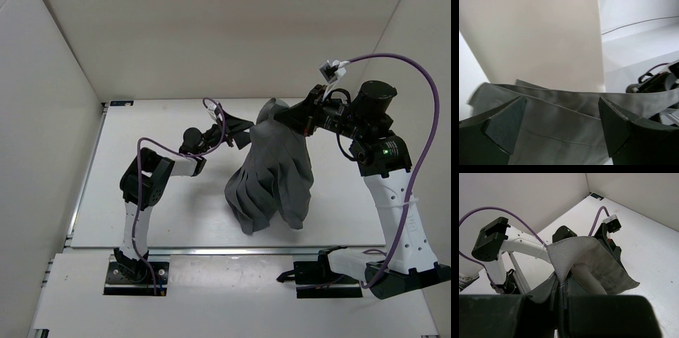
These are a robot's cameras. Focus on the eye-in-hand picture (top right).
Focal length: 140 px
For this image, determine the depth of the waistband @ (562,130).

169 millimeters

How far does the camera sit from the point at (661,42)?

1123 millimeters

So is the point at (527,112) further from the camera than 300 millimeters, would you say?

No

